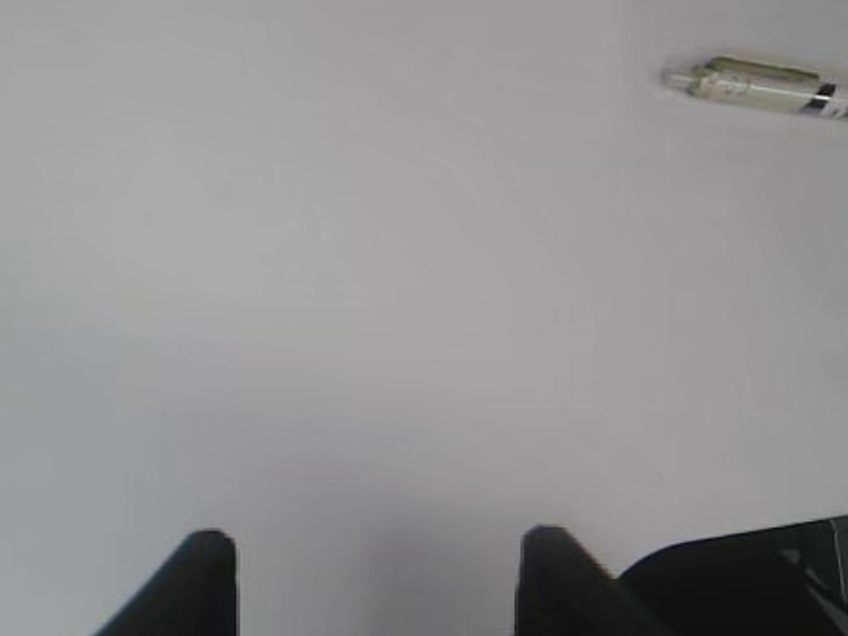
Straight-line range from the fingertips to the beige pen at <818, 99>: 308mm.
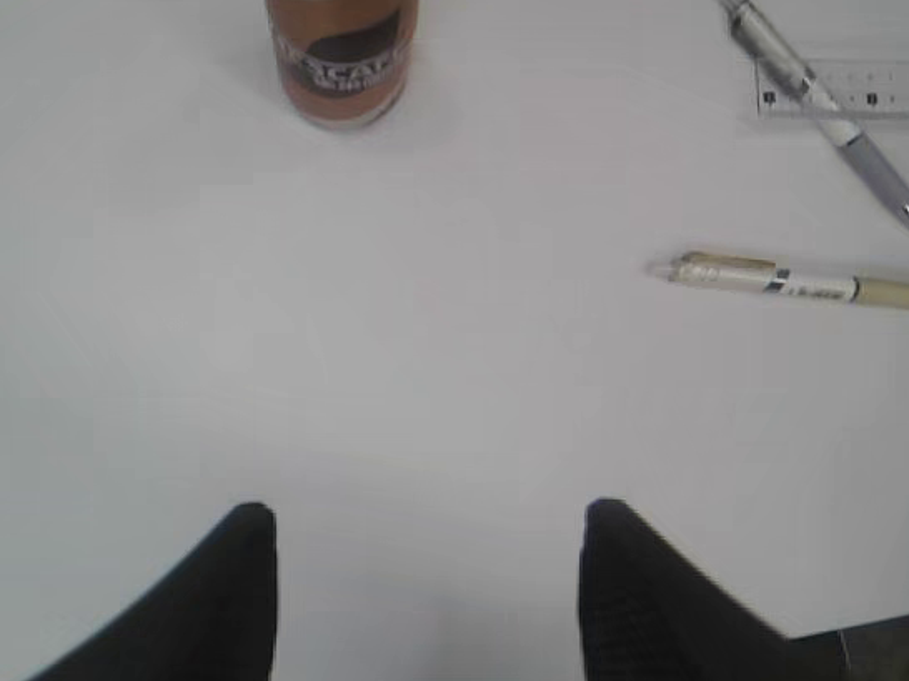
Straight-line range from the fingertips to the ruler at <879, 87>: 378mm.
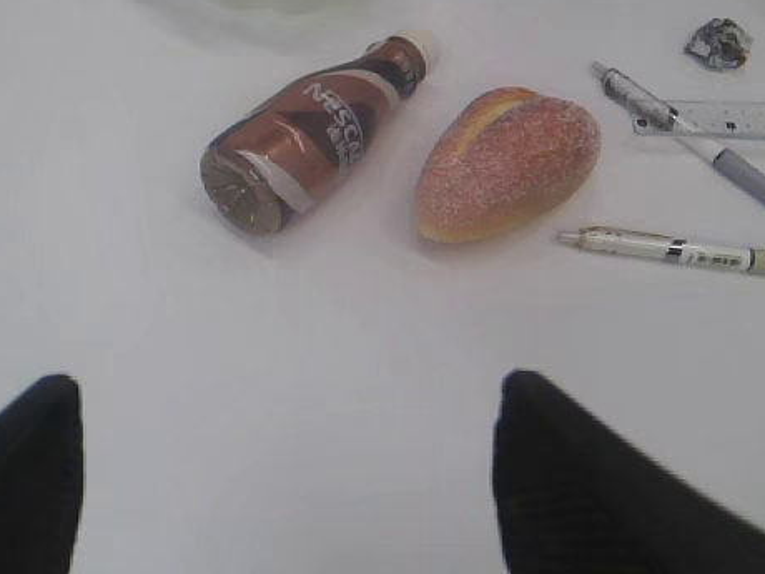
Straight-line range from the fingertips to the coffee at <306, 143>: 296mm.
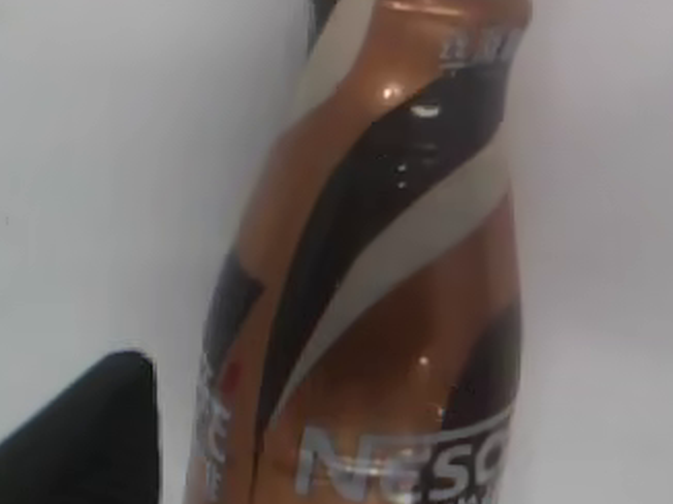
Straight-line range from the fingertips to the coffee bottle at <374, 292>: 38mm.
